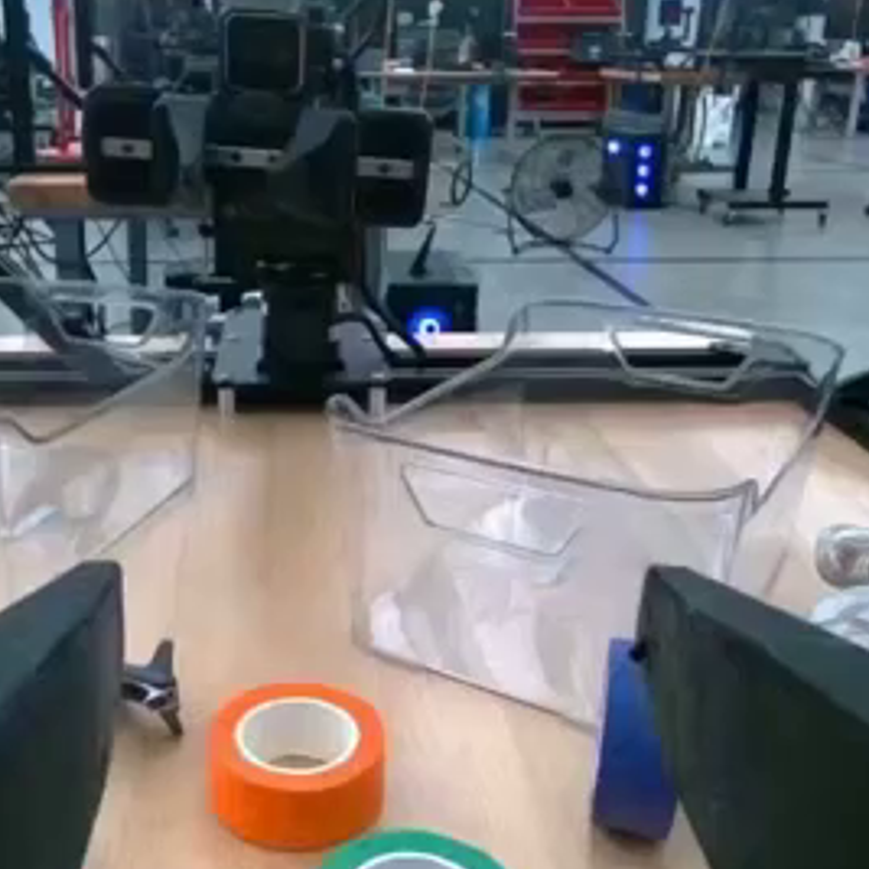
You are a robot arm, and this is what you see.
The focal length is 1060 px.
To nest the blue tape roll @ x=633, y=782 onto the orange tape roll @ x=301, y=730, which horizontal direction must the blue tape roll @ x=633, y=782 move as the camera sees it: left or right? left
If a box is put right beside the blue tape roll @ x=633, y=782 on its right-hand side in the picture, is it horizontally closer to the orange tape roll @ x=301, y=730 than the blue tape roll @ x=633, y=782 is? no
